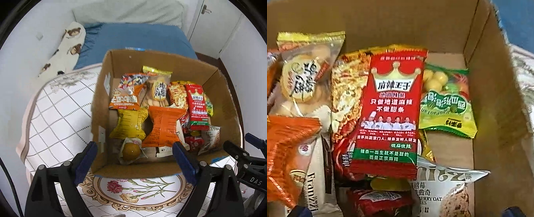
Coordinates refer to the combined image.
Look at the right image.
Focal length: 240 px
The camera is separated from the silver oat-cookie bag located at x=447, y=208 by 22.6cm.
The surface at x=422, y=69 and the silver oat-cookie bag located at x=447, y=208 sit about 16.1cm from each other.
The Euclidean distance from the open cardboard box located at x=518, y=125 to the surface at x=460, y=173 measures 7.5cm.
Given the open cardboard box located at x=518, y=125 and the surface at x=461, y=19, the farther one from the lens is the surface at x=461, y=19.
